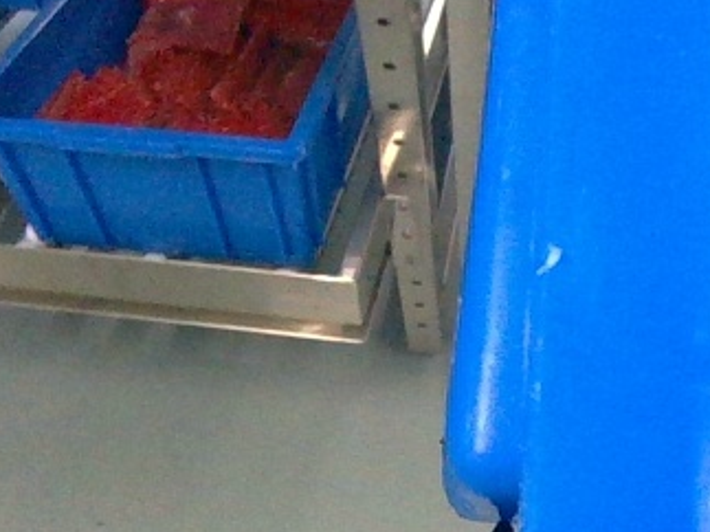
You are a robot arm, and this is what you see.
### camera to the blue box seen at column 168, row 168 distance pls
Answer in inches. Round it. It may not be in the frame, in which case answer can't see it.
38

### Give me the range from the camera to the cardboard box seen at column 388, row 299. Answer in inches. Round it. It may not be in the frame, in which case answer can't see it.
can't see it

### The surface at column 680, row 269 closer than 4 inches to the lens? Return a boolean.
true

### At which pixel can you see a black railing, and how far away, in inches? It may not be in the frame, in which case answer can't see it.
can't see it

